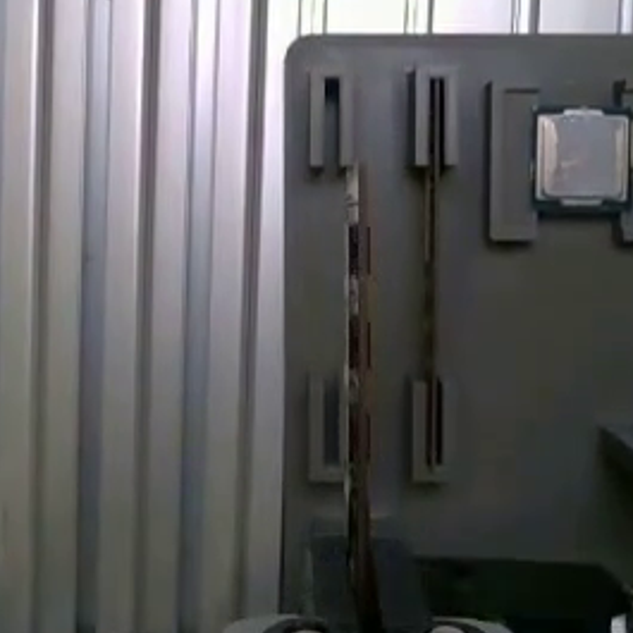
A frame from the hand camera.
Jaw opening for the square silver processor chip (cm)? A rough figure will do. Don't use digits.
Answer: three centimetres
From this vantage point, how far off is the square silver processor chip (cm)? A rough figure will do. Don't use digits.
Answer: thirty-three centimetres
